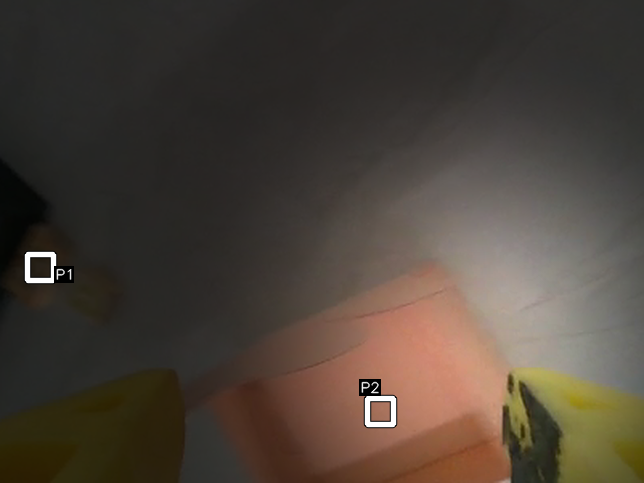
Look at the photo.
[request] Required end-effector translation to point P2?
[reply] right by 1.0 inches, then down by 8.5 inches, then forward by 7.7 inches
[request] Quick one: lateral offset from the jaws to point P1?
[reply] left by 8.1 inches
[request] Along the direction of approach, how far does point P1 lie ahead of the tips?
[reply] approximately 11.6 inches
